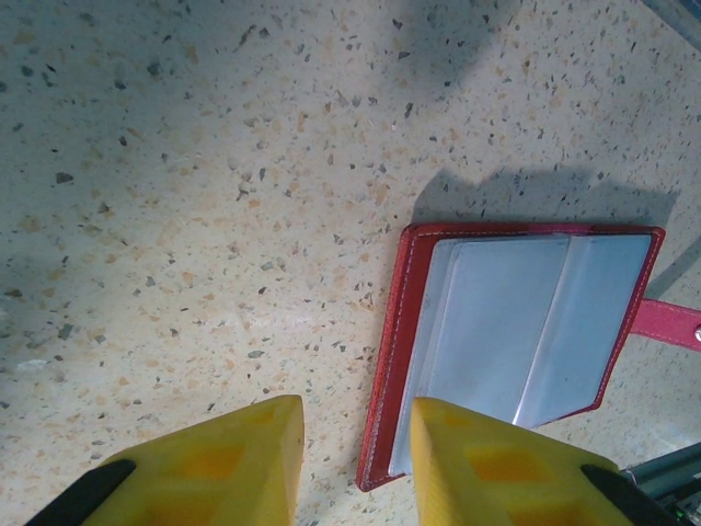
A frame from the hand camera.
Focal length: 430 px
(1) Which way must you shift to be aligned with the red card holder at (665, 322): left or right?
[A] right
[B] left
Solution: [A]
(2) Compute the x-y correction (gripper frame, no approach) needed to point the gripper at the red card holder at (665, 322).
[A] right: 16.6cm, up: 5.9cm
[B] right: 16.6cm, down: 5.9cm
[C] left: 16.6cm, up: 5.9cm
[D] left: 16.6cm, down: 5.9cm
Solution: [B]
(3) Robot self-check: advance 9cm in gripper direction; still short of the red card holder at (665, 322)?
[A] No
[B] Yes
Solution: [B]
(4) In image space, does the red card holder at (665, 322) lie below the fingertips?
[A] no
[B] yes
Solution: [A]
